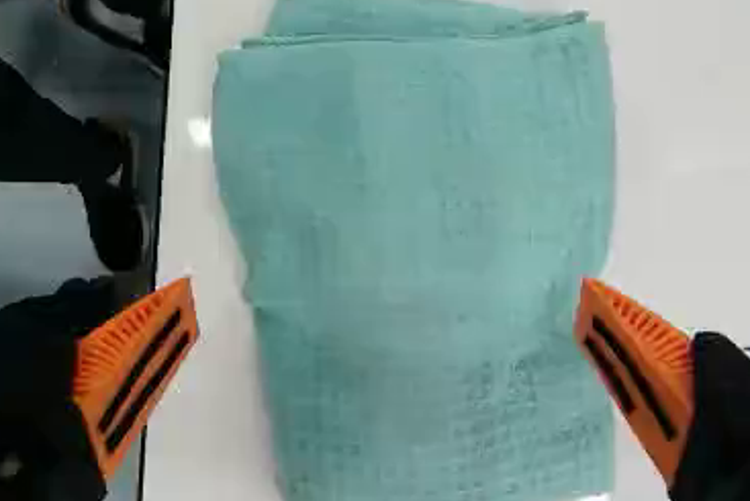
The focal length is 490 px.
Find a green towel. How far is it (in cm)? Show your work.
Location: (415, 144)
Opposite edges: (244, 256), (603, 256)
Size in the image = 603 - 244 = 359 px
True size ≈ 16.8 cm
Distance from the camera = focal length * true size / size in the image = 490 * 16.8 / 359 = 22.9 cm
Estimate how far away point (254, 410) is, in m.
0.226
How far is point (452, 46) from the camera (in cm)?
23.4
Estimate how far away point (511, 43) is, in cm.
23.6
